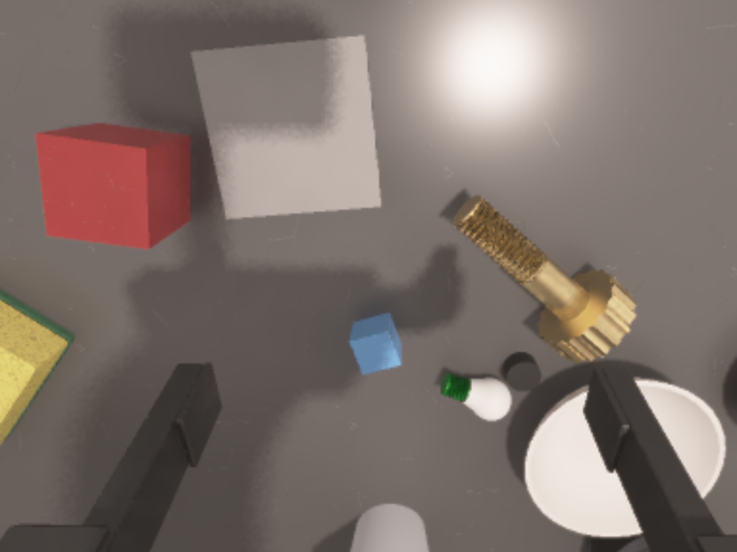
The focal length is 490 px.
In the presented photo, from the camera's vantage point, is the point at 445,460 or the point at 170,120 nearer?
the point at 170,120

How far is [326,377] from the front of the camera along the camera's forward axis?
0.997ft

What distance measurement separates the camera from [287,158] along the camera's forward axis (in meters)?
0.24

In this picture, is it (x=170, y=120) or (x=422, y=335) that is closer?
(x=170, y=120)

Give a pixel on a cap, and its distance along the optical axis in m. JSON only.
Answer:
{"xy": [522, 372], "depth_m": 0.280}

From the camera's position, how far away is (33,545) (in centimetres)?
8.9

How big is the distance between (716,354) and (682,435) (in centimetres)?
5.3

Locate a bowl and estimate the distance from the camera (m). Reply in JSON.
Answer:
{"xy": [582, 476], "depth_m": 0.313}

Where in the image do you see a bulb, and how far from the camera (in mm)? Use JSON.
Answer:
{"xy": [478, 395], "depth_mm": 279}

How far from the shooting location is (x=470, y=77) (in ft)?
0.76

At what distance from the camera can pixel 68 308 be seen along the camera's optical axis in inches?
11.67

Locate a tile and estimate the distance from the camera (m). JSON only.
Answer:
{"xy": [291, 125], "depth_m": 0.239}

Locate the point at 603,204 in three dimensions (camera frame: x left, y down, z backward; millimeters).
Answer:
(-125, -38, -250)

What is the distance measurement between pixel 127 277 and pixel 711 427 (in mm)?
339

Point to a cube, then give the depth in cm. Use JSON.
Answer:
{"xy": [376, 343], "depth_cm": 26.6}

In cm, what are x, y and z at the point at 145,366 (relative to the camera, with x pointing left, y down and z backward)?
(13.4, 5.4, -30.9)

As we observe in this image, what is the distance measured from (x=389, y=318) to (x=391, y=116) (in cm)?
11.0

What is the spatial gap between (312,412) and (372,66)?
0.681 feet

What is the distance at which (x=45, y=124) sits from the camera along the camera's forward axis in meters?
0.26

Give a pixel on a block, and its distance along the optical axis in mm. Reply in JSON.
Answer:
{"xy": [114, 183], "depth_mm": 217}

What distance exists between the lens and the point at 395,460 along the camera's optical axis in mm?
326

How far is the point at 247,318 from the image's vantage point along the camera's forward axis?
291 mm

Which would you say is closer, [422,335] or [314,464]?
[422,335]
